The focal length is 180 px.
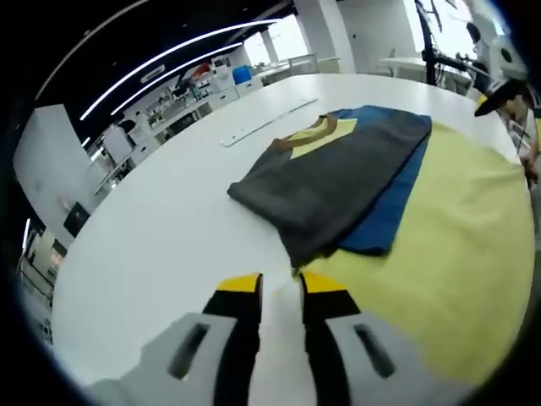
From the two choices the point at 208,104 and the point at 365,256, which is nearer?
the point at 365,256

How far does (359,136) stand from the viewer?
9.28 inches

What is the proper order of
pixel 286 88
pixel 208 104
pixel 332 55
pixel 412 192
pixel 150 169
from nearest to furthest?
pixel 412 192 → pixel 150 169 → pixel 286 88 → pixel 208 104 → pixel 332 55

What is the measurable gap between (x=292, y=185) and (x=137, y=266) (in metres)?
0.269

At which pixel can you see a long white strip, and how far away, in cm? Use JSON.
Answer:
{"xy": [266, 123], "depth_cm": 40.0}

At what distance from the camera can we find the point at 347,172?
19.1 cm

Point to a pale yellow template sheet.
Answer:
(456, 245)

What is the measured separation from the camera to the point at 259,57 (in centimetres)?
464.1

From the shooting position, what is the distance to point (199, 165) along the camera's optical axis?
1.188ft

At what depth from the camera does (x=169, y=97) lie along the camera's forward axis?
4.444 m

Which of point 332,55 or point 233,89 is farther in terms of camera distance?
point 332,55

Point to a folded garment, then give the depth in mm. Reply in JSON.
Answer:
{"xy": [338, 178], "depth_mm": 191}

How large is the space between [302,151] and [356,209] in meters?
0.131

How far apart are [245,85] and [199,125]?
5.728 ft

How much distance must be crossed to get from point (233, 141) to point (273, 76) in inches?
110.78

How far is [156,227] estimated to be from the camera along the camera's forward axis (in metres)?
0.253

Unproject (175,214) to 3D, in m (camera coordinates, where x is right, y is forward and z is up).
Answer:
(-0.170, 0.260, -0.023)

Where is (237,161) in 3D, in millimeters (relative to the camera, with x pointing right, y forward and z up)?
(-72, 308, 69)

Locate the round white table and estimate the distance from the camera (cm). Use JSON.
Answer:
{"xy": [169, 228], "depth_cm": 23.8}

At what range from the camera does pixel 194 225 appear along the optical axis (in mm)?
224

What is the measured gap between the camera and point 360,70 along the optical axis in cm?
332.9
